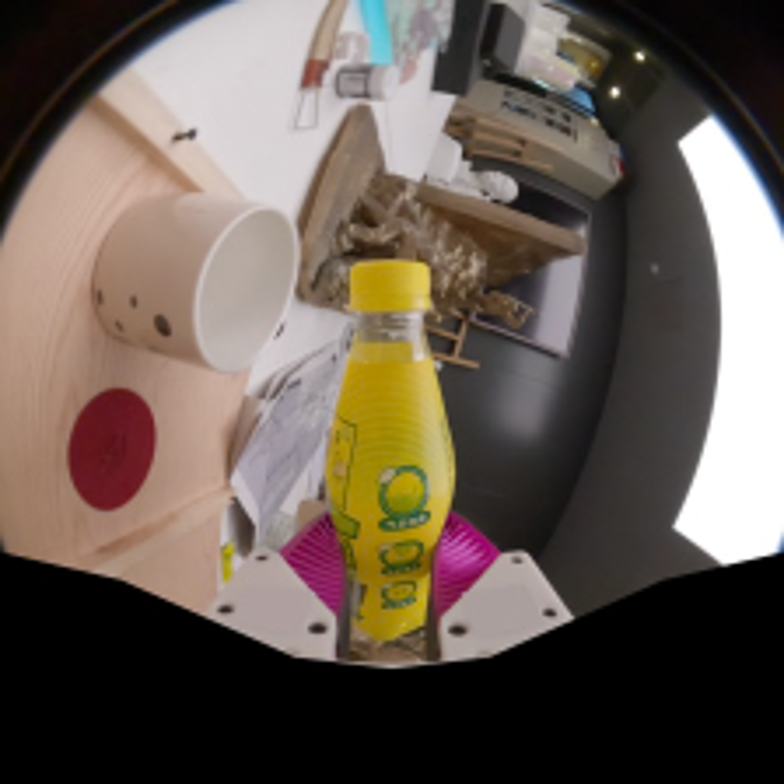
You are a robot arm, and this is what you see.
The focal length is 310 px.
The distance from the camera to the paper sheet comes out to 49cm.
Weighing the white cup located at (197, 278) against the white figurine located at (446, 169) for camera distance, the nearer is the white cup.
